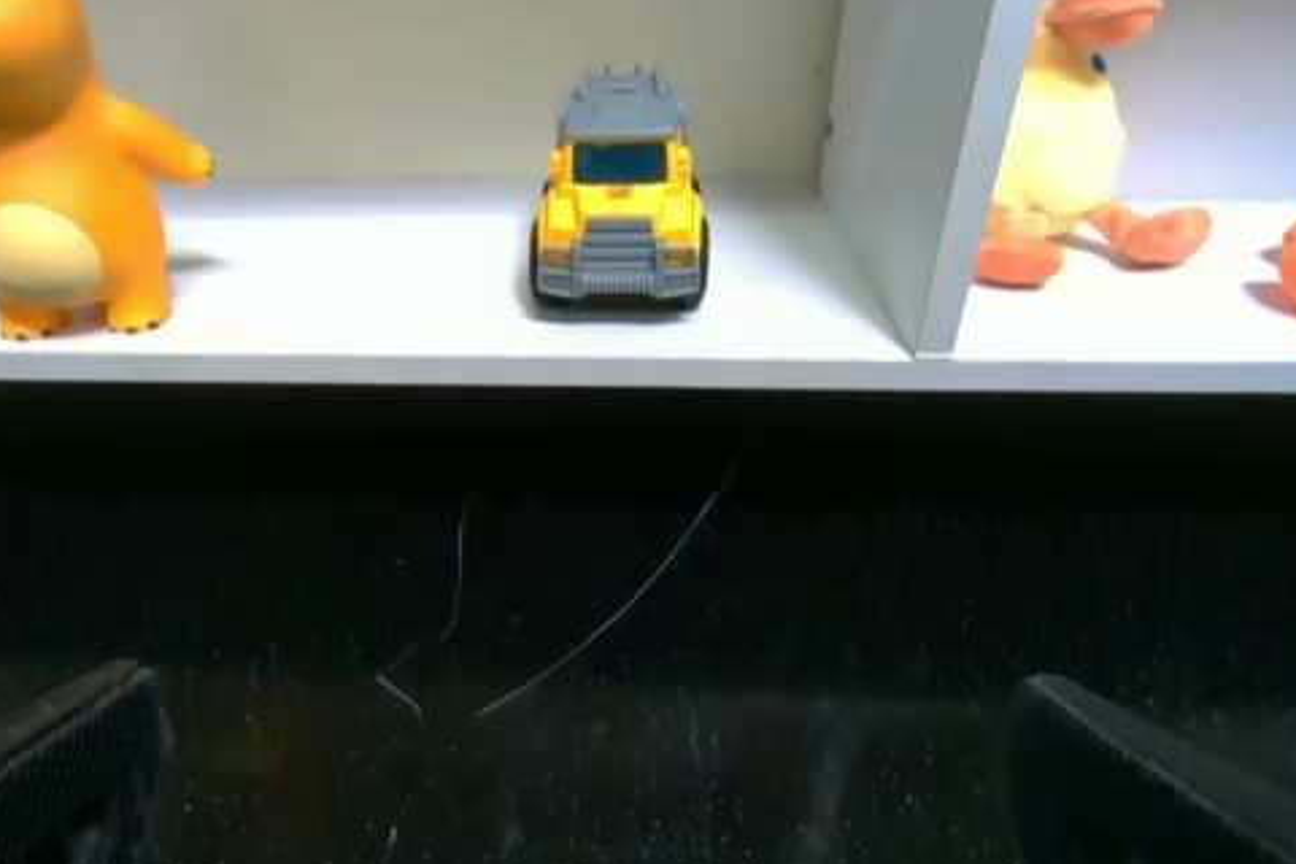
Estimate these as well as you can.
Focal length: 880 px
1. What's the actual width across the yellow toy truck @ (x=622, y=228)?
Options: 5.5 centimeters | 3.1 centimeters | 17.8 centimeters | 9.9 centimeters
5.5 centimeters
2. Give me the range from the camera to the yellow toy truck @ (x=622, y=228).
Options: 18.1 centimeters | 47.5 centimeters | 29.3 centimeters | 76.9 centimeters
29.3 centimeters
